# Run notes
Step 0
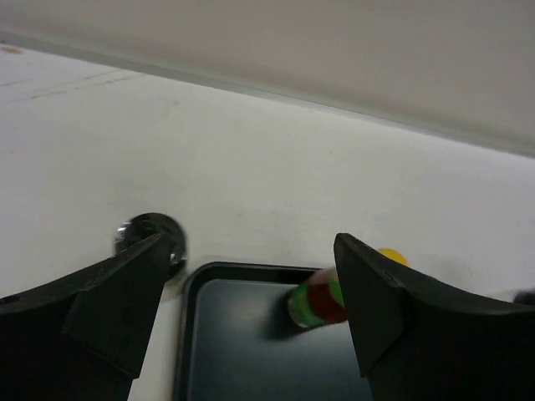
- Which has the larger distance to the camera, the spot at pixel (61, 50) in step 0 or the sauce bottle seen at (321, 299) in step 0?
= spot at pixel (61, 50) in step 0
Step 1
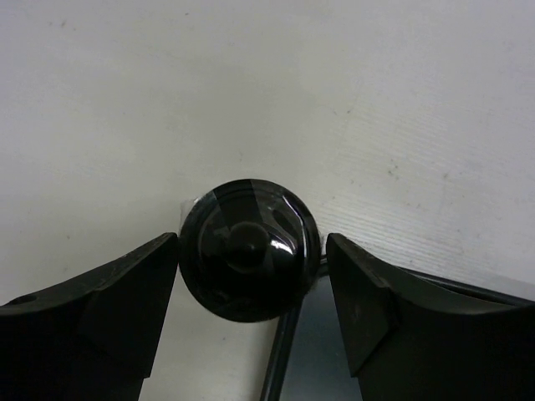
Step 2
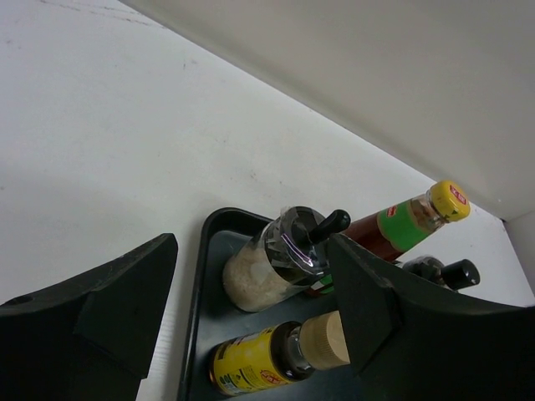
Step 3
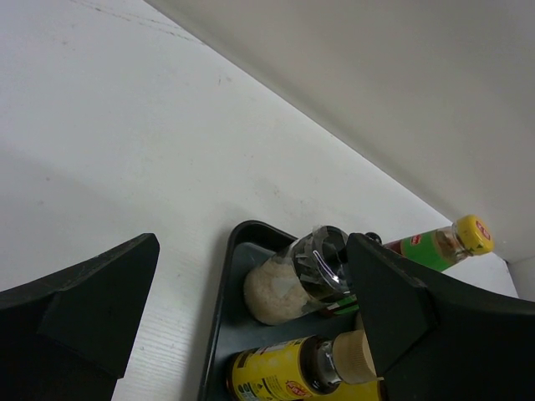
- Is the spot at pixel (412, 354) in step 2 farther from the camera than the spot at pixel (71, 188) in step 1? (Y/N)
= N
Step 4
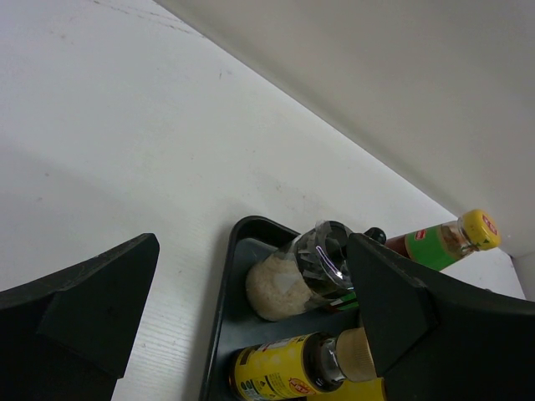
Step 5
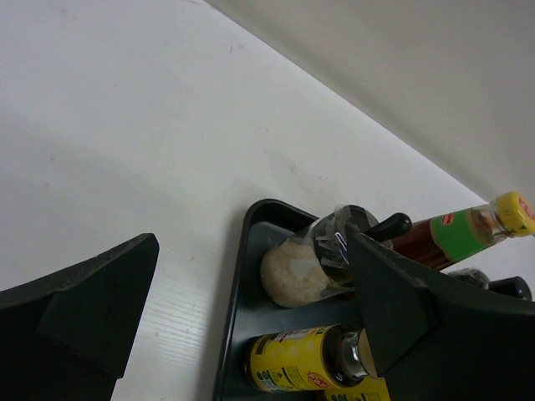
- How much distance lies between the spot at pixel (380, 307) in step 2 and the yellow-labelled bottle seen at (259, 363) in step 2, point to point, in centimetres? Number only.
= 15.0
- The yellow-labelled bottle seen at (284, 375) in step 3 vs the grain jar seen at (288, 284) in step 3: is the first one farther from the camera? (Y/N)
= N
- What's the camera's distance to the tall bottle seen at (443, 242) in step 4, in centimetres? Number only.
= 26.8
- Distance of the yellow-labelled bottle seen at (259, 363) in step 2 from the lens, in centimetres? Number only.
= 21.1
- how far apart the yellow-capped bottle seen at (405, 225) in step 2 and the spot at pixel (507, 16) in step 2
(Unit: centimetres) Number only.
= 40.3
